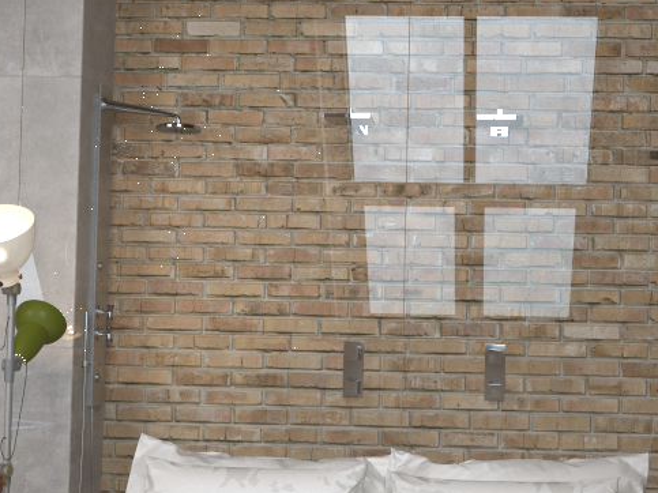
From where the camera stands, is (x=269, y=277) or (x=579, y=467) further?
(x=269, y=277)

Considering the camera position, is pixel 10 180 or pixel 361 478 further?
pixel 10 180

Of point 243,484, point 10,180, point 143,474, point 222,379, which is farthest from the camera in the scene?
point 10,180

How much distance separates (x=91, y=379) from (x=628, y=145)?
209 centimetres

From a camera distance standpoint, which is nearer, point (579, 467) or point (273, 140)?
point (579, 467)

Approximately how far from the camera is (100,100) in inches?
176

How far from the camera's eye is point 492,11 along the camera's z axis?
4315 millimetres

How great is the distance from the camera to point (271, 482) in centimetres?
376

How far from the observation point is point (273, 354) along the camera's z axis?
433 centimetres

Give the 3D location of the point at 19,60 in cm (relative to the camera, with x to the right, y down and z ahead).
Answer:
(-129, -77, 520)

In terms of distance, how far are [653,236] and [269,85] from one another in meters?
1.47

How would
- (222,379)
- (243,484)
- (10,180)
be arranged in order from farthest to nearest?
(10,180)
(222,379)
(243,484)

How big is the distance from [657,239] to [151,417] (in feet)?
6.25

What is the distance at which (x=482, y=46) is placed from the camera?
170 inches

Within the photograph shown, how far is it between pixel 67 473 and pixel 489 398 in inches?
60.6

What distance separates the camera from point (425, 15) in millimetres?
4347

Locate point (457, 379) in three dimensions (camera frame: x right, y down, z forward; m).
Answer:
(0.45, 0.47, 4.23)

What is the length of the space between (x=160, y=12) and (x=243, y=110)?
473 mm

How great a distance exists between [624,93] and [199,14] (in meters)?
1.56

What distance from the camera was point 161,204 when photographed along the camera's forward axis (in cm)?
442

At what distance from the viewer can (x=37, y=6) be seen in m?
4.54

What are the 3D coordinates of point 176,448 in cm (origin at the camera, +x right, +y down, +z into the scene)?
(-51, 68, 411)

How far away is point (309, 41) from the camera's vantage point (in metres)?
4.40
